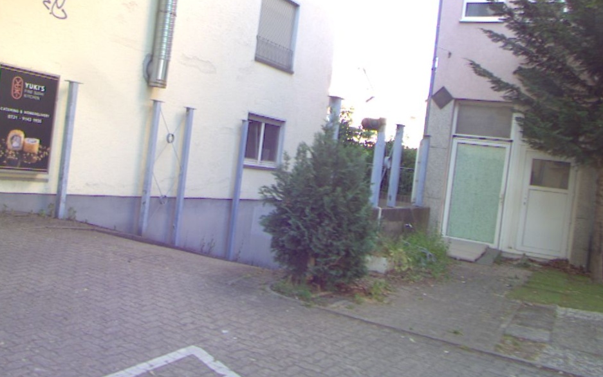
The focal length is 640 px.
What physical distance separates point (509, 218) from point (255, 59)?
6899 millimetres

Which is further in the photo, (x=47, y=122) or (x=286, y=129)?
(x=286, y=129)

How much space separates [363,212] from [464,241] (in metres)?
7.20

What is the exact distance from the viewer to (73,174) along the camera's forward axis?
36.2 feet

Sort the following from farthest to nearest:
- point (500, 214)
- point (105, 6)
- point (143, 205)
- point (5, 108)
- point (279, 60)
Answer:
point (279, 60) > point (500, 214) > point (143, 205) > point (105, 6) > point (5, 108)

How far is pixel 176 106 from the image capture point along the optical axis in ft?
43.7

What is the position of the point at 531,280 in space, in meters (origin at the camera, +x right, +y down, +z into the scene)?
(3.70, 1.43, 10.83)

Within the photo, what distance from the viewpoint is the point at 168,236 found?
1361 cm

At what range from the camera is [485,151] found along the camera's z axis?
13901mm

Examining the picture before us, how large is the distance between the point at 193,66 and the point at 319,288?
25.1 ft

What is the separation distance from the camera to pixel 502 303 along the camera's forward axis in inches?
324

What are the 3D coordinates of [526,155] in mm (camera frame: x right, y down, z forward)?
(4569, -655, 13552)

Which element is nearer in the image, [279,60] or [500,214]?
[500,214]

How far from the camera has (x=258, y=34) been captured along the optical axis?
15.8m

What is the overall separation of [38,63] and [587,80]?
29.7 ft

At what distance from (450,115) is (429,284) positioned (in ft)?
18.9

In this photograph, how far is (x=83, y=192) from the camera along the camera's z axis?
37.0ft

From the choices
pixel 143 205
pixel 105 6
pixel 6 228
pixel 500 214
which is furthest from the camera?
pixel 500 214

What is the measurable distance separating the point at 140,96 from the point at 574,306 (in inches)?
327

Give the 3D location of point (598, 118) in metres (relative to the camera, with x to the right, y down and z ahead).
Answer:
(4.81, -1.11, 10.92)

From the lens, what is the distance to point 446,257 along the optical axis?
38.2 feet

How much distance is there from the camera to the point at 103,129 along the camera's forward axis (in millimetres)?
11547

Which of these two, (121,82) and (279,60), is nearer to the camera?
(121,82)
